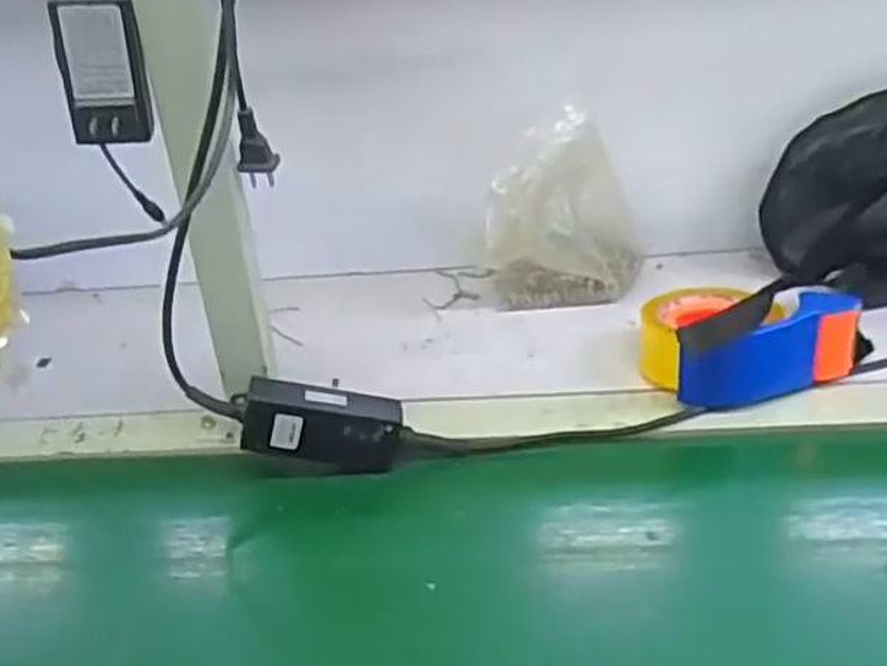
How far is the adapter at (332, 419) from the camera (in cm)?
64.0
